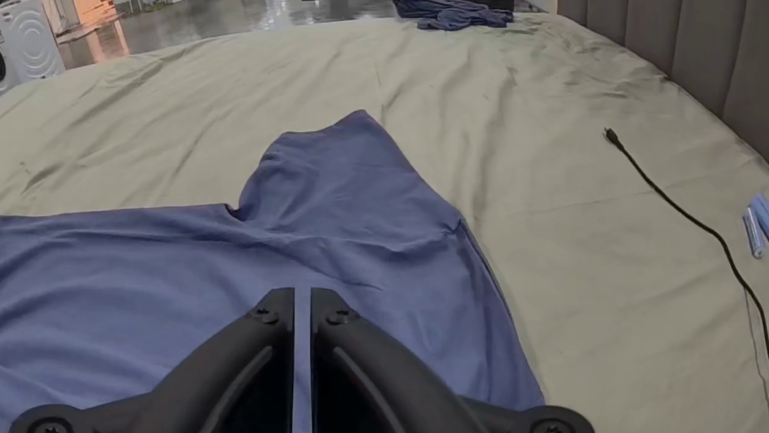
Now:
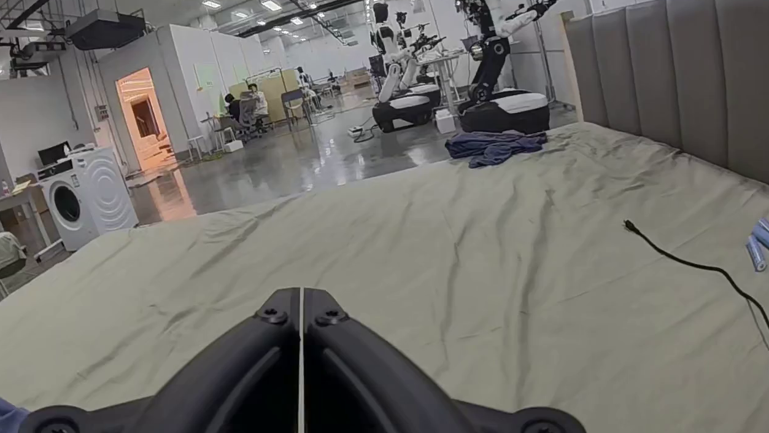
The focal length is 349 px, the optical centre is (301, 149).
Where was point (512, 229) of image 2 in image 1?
[461, 101]
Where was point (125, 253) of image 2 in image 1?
[22, 106]
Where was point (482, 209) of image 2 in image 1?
[426, 71]
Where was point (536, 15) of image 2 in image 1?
out of view
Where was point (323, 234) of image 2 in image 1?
[227, 79]
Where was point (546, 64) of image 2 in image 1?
out of view
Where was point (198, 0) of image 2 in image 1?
out of view
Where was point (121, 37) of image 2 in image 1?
out of view
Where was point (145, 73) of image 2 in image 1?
out of view
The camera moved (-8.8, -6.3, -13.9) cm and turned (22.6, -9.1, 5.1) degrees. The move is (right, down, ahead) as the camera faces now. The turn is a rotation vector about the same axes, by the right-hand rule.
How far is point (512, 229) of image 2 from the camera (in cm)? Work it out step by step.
Same point in image 1: (461, 101)
Lens distortion: too large to triangulate
Depth by eye ≈ 55.4 cm
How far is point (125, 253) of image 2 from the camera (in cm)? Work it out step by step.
Same point in image 1: (22, 106)
Lens distortion: too large to triangulate
Depth by eye ≈ 103.7 cm
